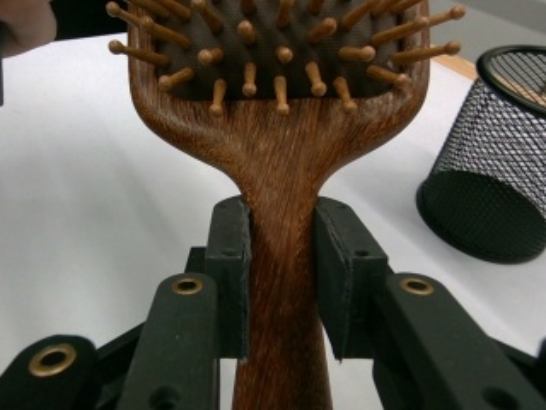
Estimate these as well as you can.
[request] How far away does the hairbrush seen at (273, 146) sit from the point where this was shot? Roughly is fine.
[reply] About 85 millimetres from the camera.
[request] What distance is the spot at pixel (115, 316) from the camera at? Roughly is fine.
[reply] 178 millimetres from the camera.
[request] Which is closer: the spot at pixel (169, 287), the cup seen at (522, 154)?
[reply] The spot at pixel (169, 287), by the look of it.
[request] How much more distant from the viewpoint is the spot at pixel (40, 257) than the spot at pixel (348, 106)? Roughly is fine.
[reply] Close to 114 millimetres.
[request] Taking depth into account, what's the distance between the hairbrush seen at (273, 146) and the cup seen at (522, 154)? Roughly is fine.
[reply] 161 millimetres or so.
[request] Report the point-to-point distance between the spot at pixel (43, 313) and the spot at pixel (169, 287). Roughly is fine.
[reply] Close to 151 millimetres.
[request] What's the distance to the spot at pixel (393, 64) from the camera position? Roughly is fine.
[reply] 88 millimetres or so.
